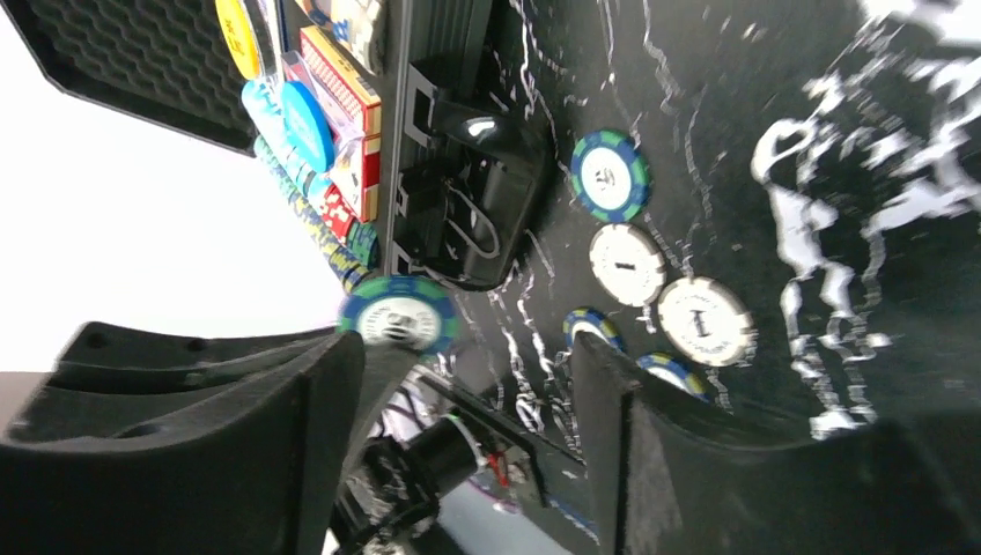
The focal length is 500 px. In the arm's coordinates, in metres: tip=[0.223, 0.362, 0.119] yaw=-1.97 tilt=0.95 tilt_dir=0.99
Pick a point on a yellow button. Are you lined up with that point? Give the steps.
Yellow button: at (243, 41)
Spot straight below the gripper: (681, 223)
Offset right in the image: about -0.264 m
Offset up in the image: about 0.021 m
Image right, in the arm's axes = (cos(yaw), sin(yaw)) = (cos(-1.97), sin(-1.97)) = (-0.389, -0.921)
Image up, in the arm's axes = (-sin(yaw), cos(yaw)) = (0.921, -0.389)
Move = offset right * image right + offset up * image up = -0.264 * (-0.389, -0.921) + 0.021 * (0.921, -0.389) = (0.122, 0.235) m
Goal = tip + move = (0.223, 0.362) + (0.122, 0.235) = (0.345, 0.597) m
Length of the move = sqrt(0.122^2 + 0.235^2) = 0.265 m
Lined up (within 0.02 m)? 0.265 >= 0.02, so no
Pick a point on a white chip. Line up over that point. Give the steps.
White chip: at (625, 254)
Spot straight below the gripper: (681, 223)
Offset right in the image: about -0.020 m
Offset up in the image: about -0.027 m
Image right, in the arm's axes = (cos(yaw), sin(yaw)) = (cos(-1.97), sin(-1.97)) = (-0.389, -0.921)
Image up, in the arm's axes = (-sin(yaw), cos(yaw)) = (0.921, -0.389)
Move = offset right * image right + offset up * image up = -0.020 * (-0.389, -0.921) + (-0.027) * (0.921, -0.389) = (-0.017, 0.029) m
Goal = tip + move = (0.223, 0.362) + (-0.017, 0.029) = (0.206, 0.391) m
Length of the move = sqrt((-0.017)^2 + 0.029^2) = 0.034 m
Lined up to begin with (within 0.02 m)? 0.034 >= 0.02, so no
